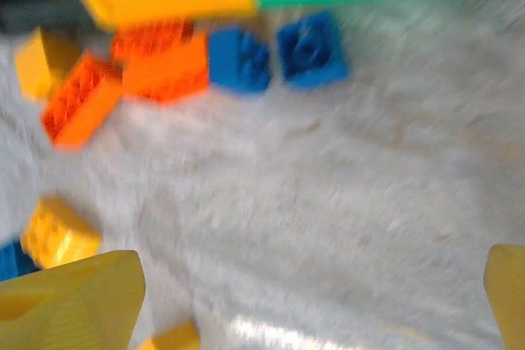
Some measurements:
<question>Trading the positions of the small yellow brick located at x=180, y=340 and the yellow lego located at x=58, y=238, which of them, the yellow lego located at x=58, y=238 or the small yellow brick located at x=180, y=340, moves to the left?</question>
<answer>The small yellow brick.</answer>
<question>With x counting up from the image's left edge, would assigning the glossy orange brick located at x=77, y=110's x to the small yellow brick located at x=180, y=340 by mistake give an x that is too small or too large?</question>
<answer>Too small.</answer>
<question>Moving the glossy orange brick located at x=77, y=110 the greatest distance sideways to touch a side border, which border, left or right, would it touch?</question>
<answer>Right.</answer>
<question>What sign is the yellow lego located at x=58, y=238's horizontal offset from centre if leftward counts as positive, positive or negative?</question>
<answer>Positive.</answer>
